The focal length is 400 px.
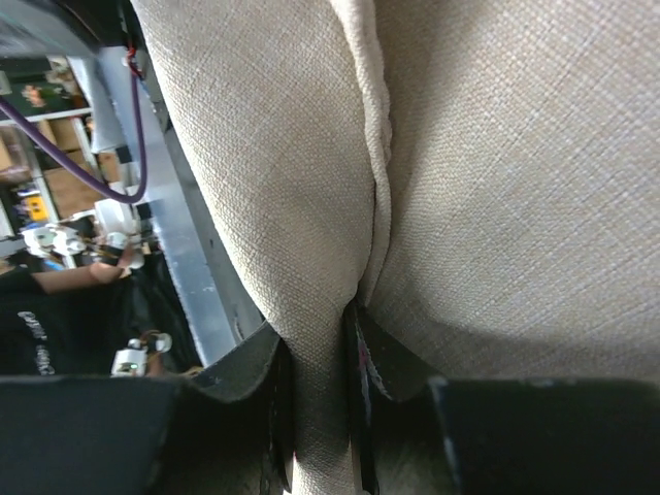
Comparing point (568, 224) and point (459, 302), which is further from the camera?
point (459, 302)

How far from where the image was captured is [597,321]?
72 mm

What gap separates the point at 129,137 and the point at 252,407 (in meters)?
0.728

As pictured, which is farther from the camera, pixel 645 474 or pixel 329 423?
pixel 329 423

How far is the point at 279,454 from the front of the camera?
9.2cm

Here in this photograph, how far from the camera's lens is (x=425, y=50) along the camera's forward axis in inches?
3.42

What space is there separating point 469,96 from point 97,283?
1090 millimetres

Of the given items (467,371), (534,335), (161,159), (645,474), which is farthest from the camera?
(161,159)

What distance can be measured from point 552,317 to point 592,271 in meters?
0.014

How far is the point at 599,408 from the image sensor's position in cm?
3.2

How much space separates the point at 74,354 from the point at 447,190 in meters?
1.004

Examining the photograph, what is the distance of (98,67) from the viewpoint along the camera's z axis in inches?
28.72

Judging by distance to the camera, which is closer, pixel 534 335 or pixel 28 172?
pixel 534 335

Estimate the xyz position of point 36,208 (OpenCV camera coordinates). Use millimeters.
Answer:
(-2204, -300, 3015)

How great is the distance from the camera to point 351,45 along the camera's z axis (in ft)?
0.304

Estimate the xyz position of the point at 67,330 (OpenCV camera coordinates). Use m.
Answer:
(-0.575, 0.181, 0.881)

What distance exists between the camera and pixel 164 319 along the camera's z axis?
39.85 inches

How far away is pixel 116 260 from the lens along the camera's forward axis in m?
0.914

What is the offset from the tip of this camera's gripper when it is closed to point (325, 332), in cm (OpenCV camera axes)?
(0.1, 0.2, -4.0)

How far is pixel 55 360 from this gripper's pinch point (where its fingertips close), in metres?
0.917

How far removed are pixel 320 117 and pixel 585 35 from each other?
57 millimetres

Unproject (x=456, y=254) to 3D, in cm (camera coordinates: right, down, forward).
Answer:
(3.1, 0.1, 9.9)

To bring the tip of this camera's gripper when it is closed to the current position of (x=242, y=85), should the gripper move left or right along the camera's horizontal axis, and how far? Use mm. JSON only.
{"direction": "left", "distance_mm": 18}

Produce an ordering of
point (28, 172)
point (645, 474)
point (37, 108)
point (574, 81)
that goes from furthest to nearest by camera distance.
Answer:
1. point (37, 108)
2. point (28, 172)
3. point (574, 81)
4. point (645, 474)

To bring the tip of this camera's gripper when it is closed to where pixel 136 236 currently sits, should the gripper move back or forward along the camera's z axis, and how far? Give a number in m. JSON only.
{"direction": "forward", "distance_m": 0.782}

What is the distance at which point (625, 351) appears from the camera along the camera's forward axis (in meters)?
0.070

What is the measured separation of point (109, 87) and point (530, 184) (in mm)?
785
